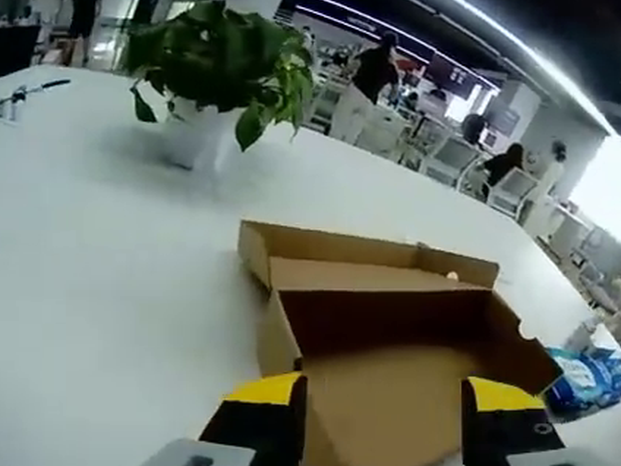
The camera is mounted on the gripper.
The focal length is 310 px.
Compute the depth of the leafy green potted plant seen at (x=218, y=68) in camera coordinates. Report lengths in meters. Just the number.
0.38

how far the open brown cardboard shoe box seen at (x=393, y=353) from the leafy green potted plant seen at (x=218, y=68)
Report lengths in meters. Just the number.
0.44

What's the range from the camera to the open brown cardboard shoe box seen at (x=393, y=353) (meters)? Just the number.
0.32

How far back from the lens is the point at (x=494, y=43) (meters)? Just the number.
3.62

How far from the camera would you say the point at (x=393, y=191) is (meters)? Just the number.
0.80

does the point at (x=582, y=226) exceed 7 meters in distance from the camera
no

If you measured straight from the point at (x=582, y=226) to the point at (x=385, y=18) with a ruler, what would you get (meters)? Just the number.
5.18

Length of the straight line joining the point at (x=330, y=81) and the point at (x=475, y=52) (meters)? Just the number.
3.97

